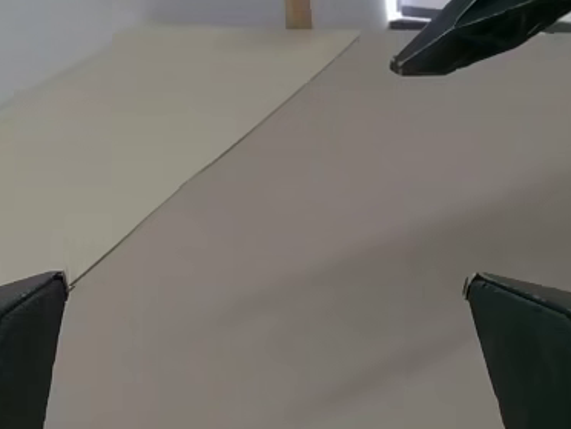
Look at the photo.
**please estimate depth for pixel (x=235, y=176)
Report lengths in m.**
0.547 metres

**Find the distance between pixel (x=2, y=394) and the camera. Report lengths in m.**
0.068 metres

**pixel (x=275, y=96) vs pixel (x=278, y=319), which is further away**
Pixel (x=275, y=96)

